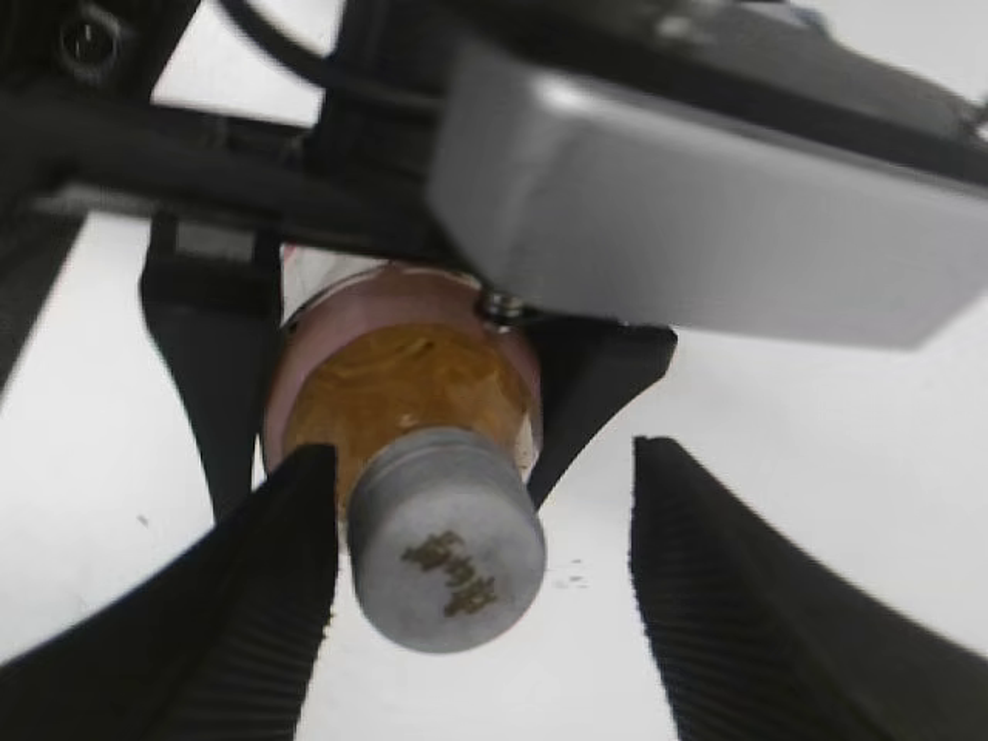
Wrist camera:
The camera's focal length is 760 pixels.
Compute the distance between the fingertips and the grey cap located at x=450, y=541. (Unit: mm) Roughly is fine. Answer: 16 mm.
